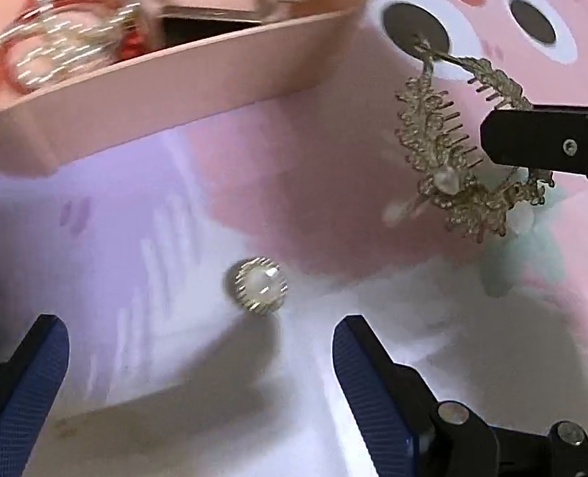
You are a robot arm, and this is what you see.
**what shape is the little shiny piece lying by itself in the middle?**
small and round

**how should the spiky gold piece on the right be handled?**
grip it gently so the thin prongs don't bend or snap.

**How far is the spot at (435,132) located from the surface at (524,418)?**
About 13.1 cm, straight-line.

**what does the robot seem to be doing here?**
sorting jewelry, it seems

